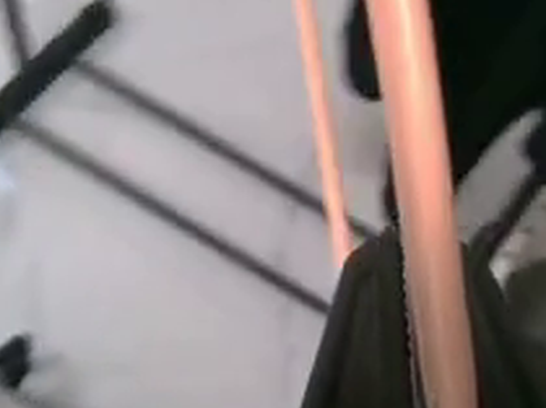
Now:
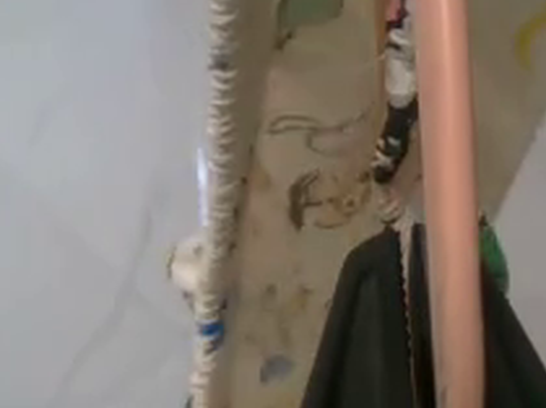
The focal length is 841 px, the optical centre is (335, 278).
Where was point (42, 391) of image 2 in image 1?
out of view
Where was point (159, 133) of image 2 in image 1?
out of view
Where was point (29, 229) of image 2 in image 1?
out of view
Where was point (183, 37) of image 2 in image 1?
out of view
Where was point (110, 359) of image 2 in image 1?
out of view
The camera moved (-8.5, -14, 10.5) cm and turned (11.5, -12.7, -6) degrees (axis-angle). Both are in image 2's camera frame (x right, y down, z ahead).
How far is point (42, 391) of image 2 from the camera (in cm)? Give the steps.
Match in image 1: out of view, so can't triangulate
Depth by eye ≈ 122.0 cm
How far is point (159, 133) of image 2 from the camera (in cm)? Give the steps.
Match in image 1: out of view, so can't triangulate
Depth by eye ≈ 152.5 cm
